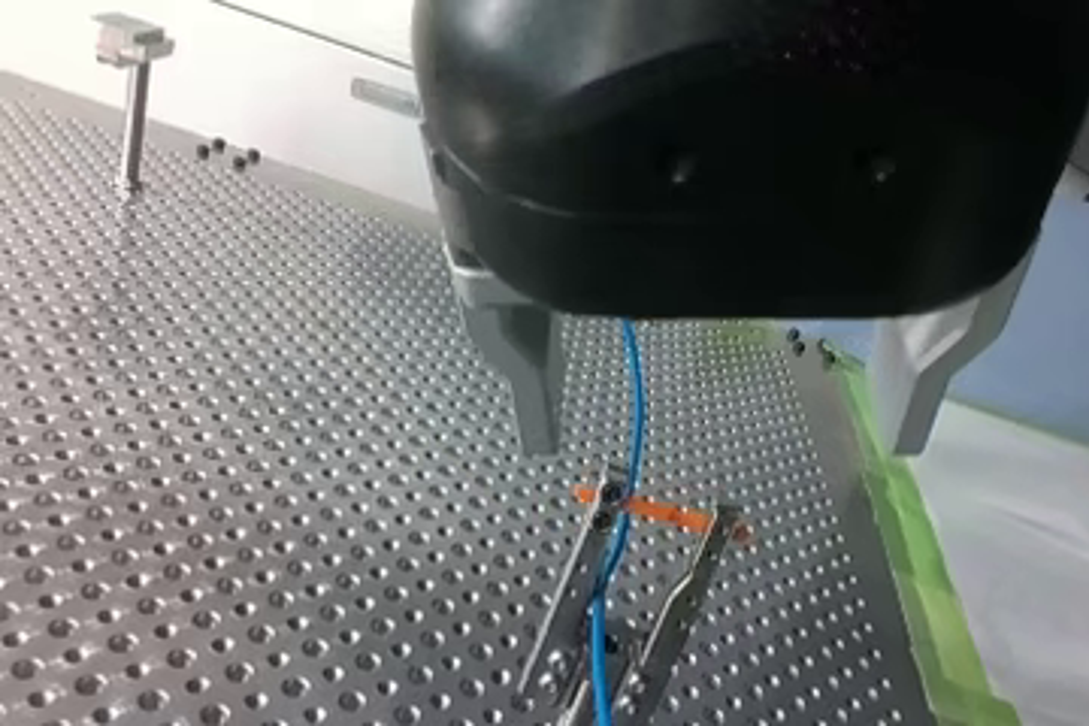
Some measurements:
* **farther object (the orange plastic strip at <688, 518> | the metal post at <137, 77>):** The metal post
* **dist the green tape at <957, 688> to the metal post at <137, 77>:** 623mm
